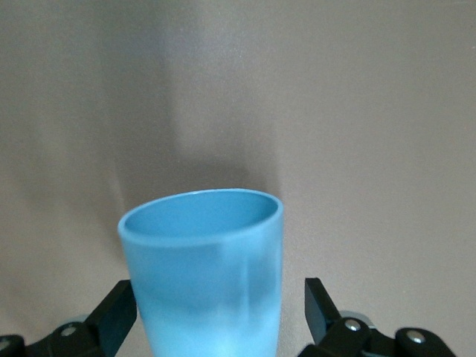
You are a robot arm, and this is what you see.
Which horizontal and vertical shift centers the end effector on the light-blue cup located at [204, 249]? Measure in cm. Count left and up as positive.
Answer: (0, 4)
